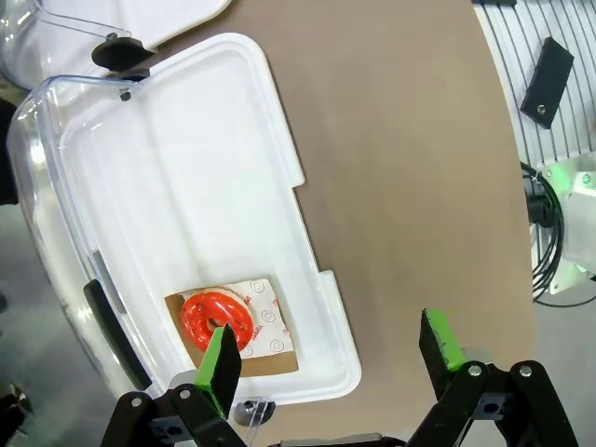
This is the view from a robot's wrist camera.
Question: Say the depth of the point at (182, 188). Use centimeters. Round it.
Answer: approximately 37 cm

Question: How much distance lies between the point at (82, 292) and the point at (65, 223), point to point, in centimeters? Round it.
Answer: approximately 5 cm

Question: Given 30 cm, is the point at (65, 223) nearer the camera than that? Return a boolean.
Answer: true

